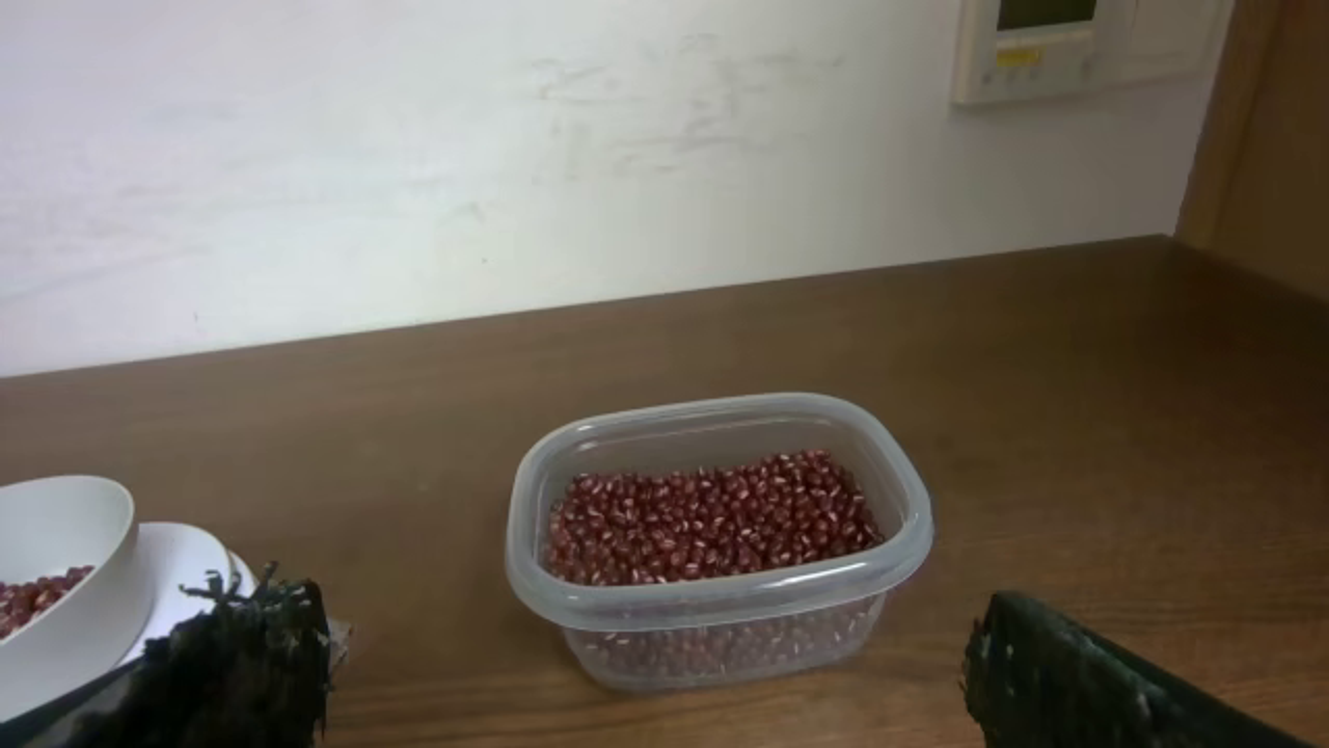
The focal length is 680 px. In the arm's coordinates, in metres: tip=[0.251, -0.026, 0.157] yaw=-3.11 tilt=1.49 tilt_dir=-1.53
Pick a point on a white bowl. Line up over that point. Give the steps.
White bowl: pixel (67, 516)
Where the gripper would land: below the image
Error right in the image ~ -0.274 m
Error up in the image ~ 0.160 m
Image right, in the arm's axes = (cos(yaw), sin(yaw)) = (cos(-3.11), sin(-3.11)) = (-1.000, -0.032)
Image up, in the arm's axes = (-sin(yaw), cos(yaw)) = (0.032, -1.000)
Move = error right * image right + error up * image up = -0.274 * (-1.000, -0.032) + 0.160 * (0.032, -1.000) = (0.279, -0.151) m
Goal = tip + move = (0.251, -0.026) + (0.279, -0.151) = (0.530, -0.177) m
Distance to move = sqrt(0.279**2 + (-0.151)**2) = 0.317 m
Already lined up (within 0.02 m)? 0.317 >= 0.02, so no
